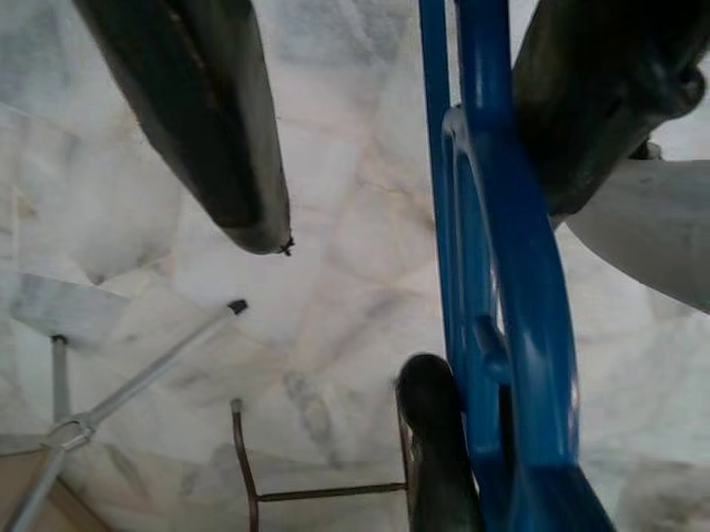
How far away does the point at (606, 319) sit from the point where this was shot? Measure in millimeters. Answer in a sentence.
The camera sees the point at (606, 319) at a depth of 916 millimeters.
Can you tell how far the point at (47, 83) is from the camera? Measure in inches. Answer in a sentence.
The camera sees the point at (47, 83) at a depth of 29.9 inches.
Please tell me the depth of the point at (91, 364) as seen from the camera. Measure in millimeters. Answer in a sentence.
Looking through the camera, the point at (91, 364) is about 1048 millimeters away.
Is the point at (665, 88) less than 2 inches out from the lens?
No.
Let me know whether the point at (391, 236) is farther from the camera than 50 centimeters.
Yes.
